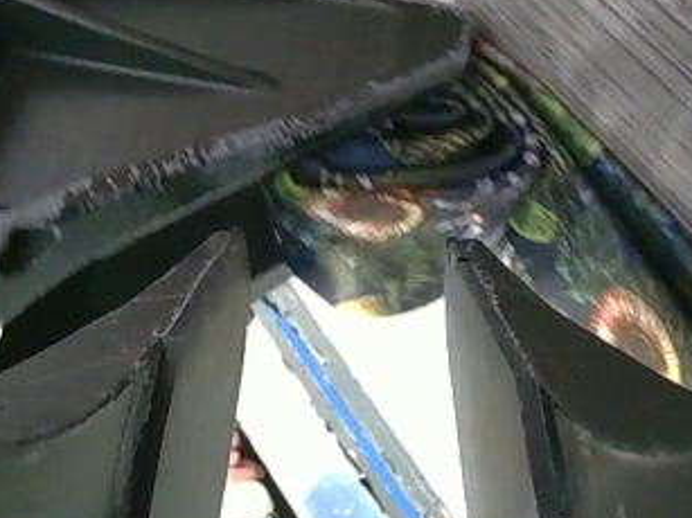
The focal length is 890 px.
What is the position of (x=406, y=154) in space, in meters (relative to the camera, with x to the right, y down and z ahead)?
(0.010, -0.018, 0.148)

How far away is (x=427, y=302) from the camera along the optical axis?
0.533 ft

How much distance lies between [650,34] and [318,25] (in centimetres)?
5.6

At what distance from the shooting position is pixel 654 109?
0.414 feet

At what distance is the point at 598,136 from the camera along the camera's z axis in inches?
5.56

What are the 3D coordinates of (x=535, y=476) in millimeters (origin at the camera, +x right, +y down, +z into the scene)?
(15, 17, 72)

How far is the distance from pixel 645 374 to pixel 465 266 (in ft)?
0.133

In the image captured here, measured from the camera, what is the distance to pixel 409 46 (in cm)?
14.5

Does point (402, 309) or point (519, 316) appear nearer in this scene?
point (519, 316)

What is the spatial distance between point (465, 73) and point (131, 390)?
0.095 metres

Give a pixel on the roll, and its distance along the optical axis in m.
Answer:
(388, 199), 0.145 m

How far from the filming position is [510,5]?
142mm

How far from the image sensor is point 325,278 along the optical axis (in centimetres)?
15.9

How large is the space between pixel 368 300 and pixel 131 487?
87 millimetres

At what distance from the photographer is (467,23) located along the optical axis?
150 mm

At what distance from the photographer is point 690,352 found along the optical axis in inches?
5.44

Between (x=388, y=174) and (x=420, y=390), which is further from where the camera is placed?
(x=420, y=390)
